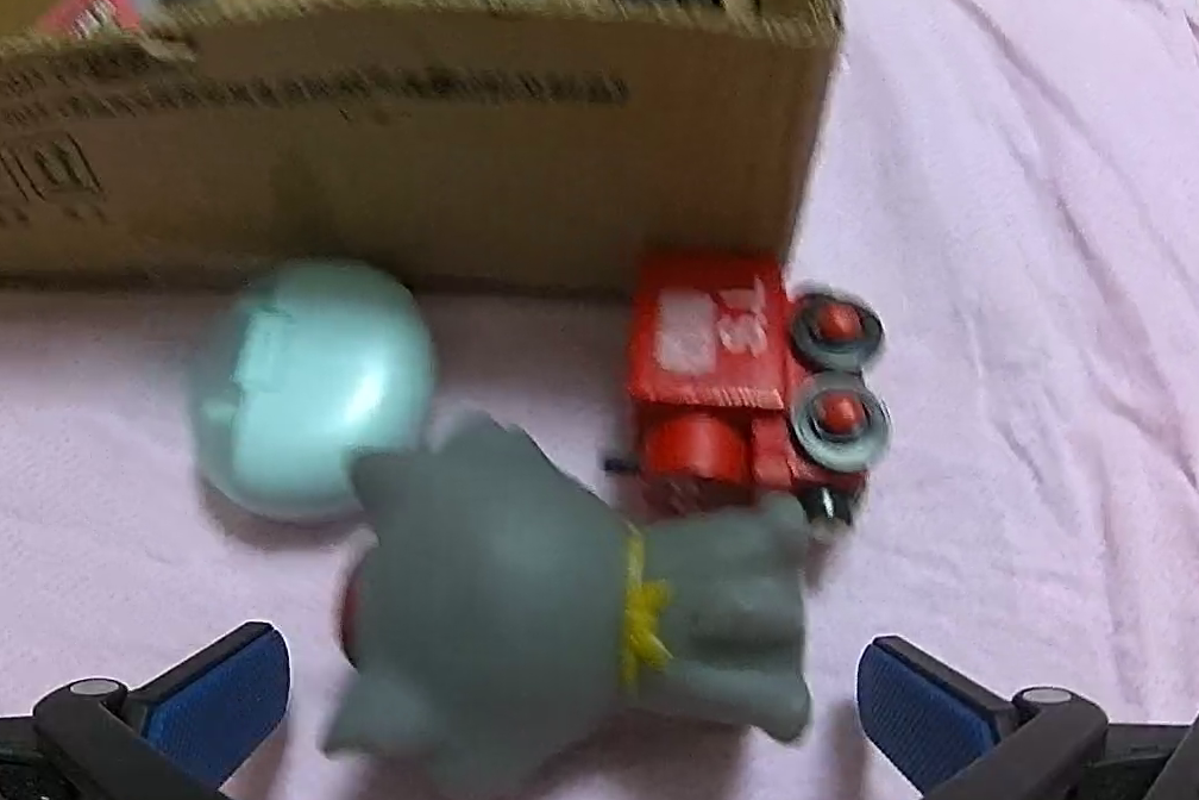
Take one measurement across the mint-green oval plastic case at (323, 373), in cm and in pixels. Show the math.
True size ≈ 5.7 cm
Endpoints: (218, 493), (401, 286)
Size in the image = sqrt((401 - 218)^2 + (493 - 286)^2) = 276 px
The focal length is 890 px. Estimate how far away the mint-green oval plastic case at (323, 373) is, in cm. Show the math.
Depth = focal length * true size / size in the image = 890 * 5.7 / 276 = 18.4 cm
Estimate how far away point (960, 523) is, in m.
0.177
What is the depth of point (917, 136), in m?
0.236
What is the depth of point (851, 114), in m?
0.241
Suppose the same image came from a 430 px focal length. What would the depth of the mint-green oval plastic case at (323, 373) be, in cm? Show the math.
Depth = focal length * true size / size in the image = 430 * 5.7 / 276 = 8.9 cm
